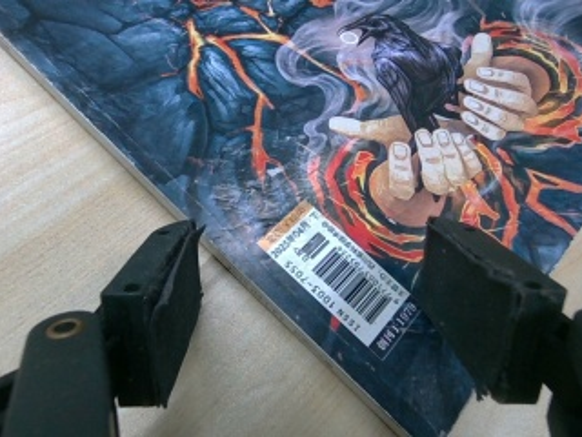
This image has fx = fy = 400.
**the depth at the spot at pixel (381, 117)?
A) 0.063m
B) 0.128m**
B

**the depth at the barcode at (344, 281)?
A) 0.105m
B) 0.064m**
A

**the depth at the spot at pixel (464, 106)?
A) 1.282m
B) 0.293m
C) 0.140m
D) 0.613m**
C

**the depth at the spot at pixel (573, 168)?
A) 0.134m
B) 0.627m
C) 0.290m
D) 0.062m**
A

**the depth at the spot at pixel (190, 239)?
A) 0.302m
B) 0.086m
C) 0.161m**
B

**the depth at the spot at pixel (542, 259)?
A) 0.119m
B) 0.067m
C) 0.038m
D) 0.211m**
A

